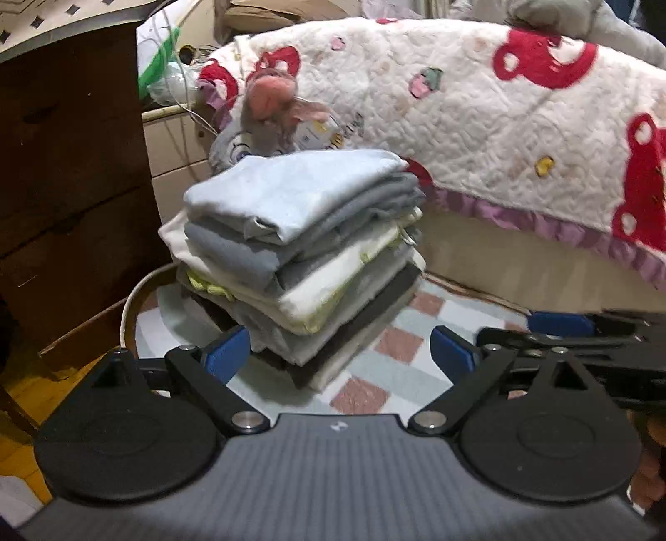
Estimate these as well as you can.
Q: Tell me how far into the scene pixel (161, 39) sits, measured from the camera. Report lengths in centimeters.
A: 53.1 centimeters.
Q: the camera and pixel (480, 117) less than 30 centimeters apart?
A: No.
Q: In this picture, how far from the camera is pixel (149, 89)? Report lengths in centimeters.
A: 55.2 centimeters.
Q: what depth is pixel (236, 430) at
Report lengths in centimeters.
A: 6.0 centimeters.
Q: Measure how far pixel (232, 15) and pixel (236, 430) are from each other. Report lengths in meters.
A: 1.155 meters.
